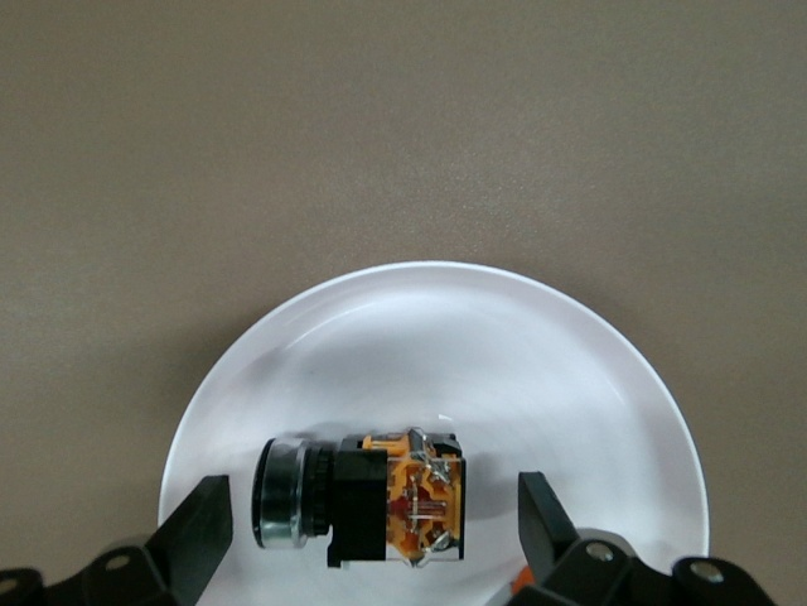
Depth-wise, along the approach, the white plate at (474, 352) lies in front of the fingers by 16 mm.
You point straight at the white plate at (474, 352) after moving 35 mm to the right and 41 mm up.
